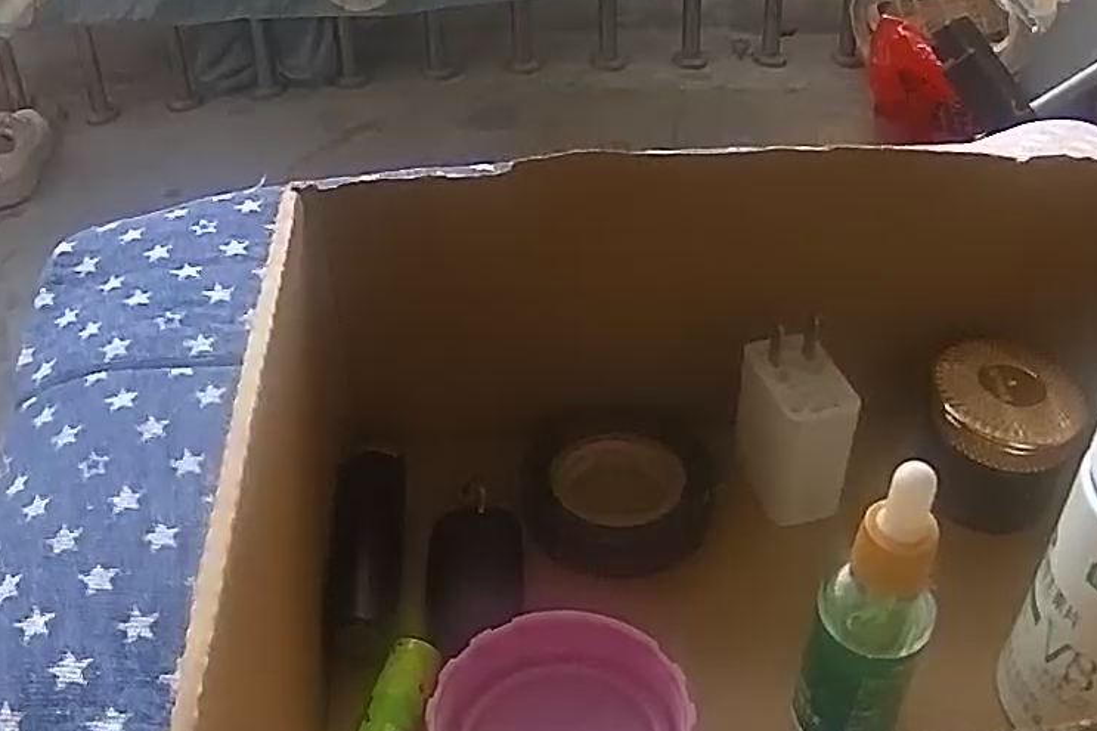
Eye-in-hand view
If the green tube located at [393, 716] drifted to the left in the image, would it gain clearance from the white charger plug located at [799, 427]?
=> yes
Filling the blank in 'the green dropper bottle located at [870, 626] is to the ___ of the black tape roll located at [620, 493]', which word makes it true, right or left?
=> right
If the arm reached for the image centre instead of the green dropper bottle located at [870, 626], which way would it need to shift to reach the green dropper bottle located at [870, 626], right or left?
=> right
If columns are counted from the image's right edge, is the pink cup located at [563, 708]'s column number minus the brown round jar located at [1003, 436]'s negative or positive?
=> positive
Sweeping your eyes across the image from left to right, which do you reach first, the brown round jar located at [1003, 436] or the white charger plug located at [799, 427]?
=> the white charger plug
